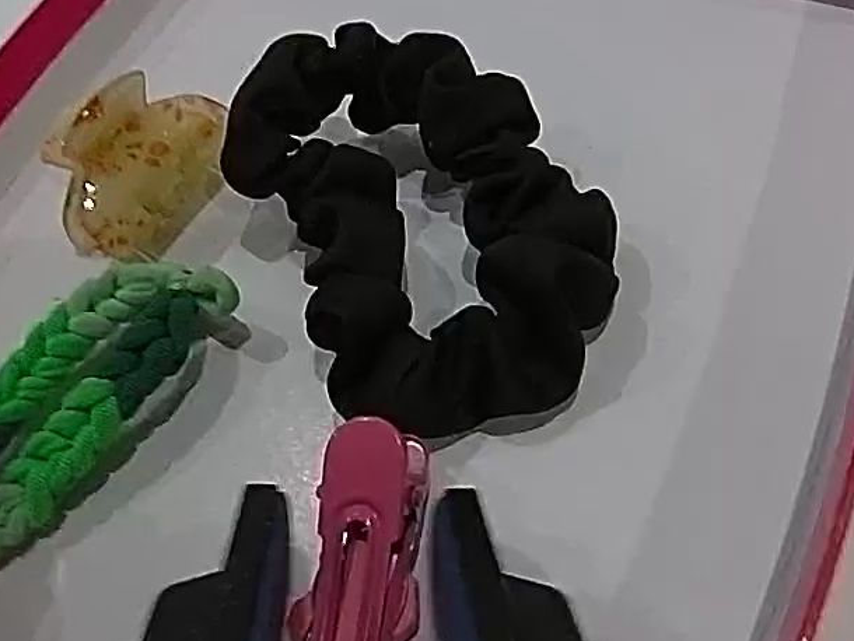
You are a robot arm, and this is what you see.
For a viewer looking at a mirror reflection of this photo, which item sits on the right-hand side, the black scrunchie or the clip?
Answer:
the clip
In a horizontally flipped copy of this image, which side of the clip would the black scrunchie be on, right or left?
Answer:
left
